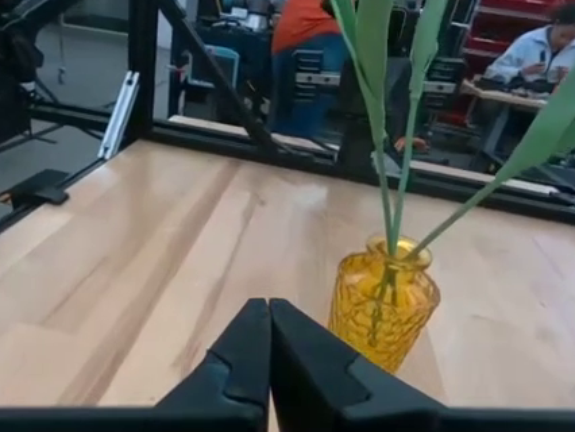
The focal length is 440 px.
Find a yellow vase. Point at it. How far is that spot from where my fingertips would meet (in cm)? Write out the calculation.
Where the fingertips would meet: at (270, 315), depth ≈ 10.9 cm
Yellow vase: at (385, 290), depth ≈ 29.3 cm
Forward = object depth − fingertip depth = 29.3 − 10.9 = 18.4 cm
Right of the fingertips ≈ 9.5 cm
Down from the fingertips ≈ 1.5 cm
Total distance = √(forward² + right² + down²) = √(18.4² + 9.5² + 1.5²) = 20.8 cm
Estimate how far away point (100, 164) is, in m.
0.628
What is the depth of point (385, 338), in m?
0.303
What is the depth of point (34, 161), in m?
2.754
